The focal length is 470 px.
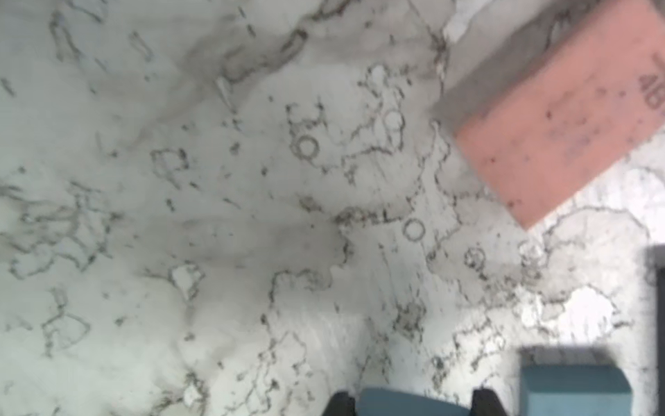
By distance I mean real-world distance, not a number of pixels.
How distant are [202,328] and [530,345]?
0.081 meters

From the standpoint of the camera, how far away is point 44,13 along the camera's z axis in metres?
0.104

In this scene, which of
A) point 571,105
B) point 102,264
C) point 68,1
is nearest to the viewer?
point 571,105

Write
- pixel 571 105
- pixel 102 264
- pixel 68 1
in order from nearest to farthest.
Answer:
pixel 571 105 → pixel 68 1 → pixel 102 264

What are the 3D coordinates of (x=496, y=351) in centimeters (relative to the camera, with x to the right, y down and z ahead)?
(4.1, 3.2, 11.4)

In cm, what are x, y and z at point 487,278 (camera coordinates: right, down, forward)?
(3.7, 1.5, 10.7)

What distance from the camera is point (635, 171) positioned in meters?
0.091

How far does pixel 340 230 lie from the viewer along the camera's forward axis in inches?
4.31

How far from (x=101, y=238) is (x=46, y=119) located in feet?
0.092

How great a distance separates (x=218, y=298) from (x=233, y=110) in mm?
45

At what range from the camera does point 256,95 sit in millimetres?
101

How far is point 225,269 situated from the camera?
0.119 meters

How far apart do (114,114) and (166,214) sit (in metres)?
0.024

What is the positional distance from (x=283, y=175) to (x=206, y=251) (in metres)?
0.027

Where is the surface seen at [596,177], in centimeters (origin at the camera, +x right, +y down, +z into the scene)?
(5.3, -0.6, 8.6)

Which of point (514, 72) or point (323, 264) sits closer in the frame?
point (514, 72)

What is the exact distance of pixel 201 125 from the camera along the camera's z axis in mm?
106

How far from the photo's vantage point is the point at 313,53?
0.312 ft

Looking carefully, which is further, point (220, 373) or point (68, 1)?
point (220, 373)

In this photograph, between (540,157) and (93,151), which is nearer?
(540,157)

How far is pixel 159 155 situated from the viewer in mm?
111

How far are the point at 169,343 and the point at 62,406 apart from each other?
0.126ft

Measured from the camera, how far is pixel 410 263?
109mm
